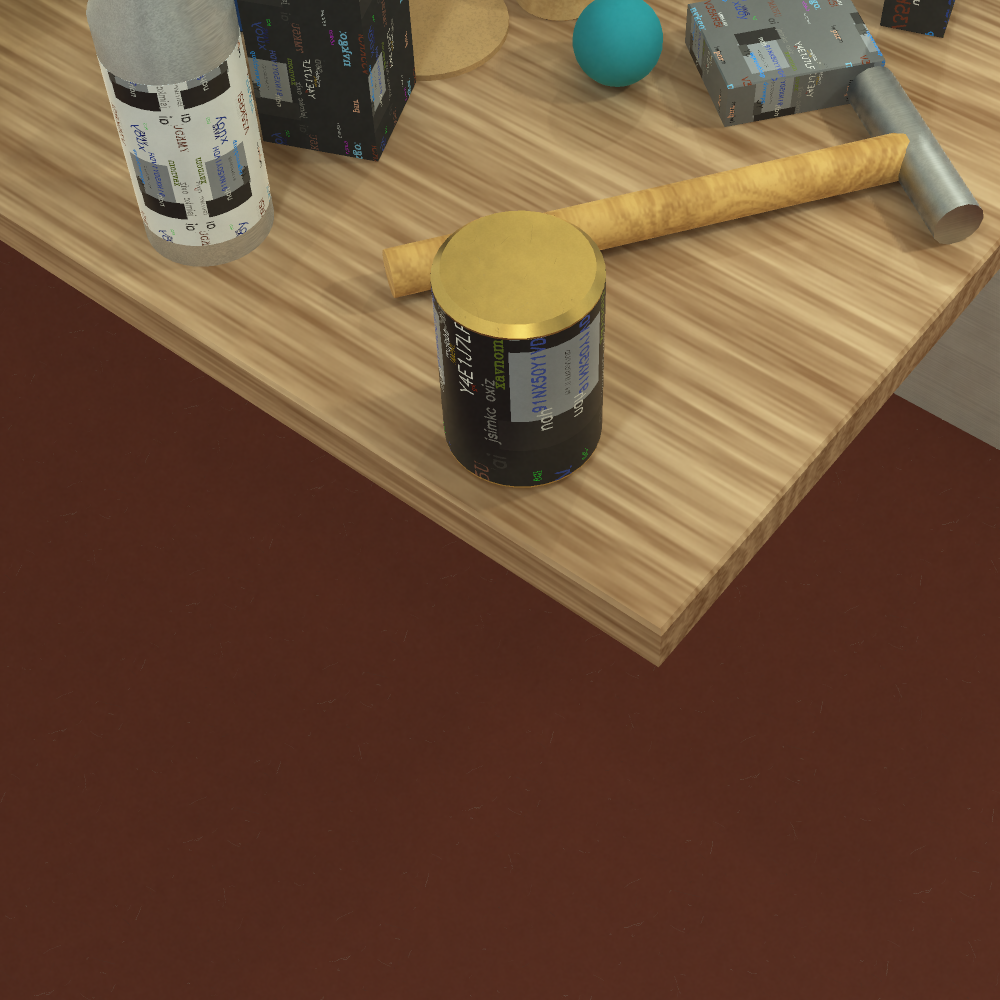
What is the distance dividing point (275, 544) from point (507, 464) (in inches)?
43.40

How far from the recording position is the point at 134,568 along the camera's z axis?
1.825 m

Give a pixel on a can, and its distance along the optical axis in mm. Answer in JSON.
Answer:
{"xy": [520, 346], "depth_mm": 700}

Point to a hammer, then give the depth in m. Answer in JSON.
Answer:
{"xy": [769, 186], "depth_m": 0.863}

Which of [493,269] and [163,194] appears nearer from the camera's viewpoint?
[493,269]

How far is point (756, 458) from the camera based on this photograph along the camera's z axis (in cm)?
78.9

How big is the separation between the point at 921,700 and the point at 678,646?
0.811 feet

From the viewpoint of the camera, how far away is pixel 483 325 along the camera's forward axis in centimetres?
69.7

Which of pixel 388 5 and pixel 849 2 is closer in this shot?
pixel 388 5

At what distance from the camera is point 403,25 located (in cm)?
90.7

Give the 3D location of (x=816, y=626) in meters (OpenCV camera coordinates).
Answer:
(0.326, 0.130, 1.755)

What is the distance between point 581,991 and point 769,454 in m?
0.880

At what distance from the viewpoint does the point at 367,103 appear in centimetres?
88.2

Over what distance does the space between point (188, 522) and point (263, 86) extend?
3.340 ft

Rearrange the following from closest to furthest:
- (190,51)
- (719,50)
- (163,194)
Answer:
(190,51) < (163,194) < (719,50)

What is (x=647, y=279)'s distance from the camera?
0.858 metres

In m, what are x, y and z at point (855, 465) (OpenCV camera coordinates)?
(0.391, -0.038, 1.876)

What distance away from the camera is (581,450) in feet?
2.539

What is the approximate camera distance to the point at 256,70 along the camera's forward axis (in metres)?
0.886
